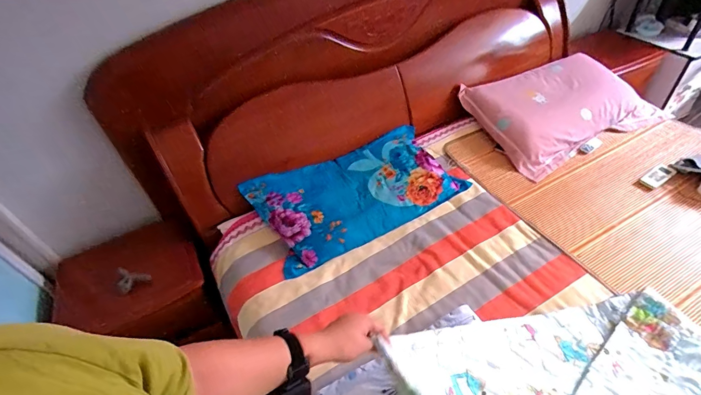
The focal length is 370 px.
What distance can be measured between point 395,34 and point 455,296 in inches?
39.86

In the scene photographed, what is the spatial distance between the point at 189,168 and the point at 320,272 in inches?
22.34

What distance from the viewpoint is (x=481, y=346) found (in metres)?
0.790

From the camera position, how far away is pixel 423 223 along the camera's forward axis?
125.8cm

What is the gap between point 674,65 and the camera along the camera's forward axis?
6.082ft

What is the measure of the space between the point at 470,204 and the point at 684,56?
5.132 feet

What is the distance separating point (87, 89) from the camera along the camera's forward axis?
40.17 inches

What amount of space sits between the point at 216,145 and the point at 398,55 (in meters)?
0.825

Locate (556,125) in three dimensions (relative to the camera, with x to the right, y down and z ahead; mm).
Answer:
(809, -284, 1444)

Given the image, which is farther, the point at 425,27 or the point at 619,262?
the point at 425,27

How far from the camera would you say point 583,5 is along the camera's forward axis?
2054 mm

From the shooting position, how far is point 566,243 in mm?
1130

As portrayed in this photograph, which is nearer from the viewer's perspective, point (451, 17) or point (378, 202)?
point (378, 202)

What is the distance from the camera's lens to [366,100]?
1.543m

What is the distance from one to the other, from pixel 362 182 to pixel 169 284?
28.05 inches

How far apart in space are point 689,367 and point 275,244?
110.2cm

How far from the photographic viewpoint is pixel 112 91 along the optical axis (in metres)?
1.009

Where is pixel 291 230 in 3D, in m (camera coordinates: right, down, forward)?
(-0.194, 0.109, 1.204)

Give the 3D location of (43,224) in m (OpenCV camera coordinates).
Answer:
(-1.061, 0.092, 1.271)

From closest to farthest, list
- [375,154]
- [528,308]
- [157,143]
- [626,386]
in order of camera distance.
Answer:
[626,386]
[528,308]
[157,143]
[375,154]

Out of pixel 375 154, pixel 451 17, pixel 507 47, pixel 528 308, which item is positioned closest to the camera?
pixel 528 308

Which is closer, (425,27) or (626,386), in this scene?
(626,386)

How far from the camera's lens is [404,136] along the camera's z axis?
1433 millimetres
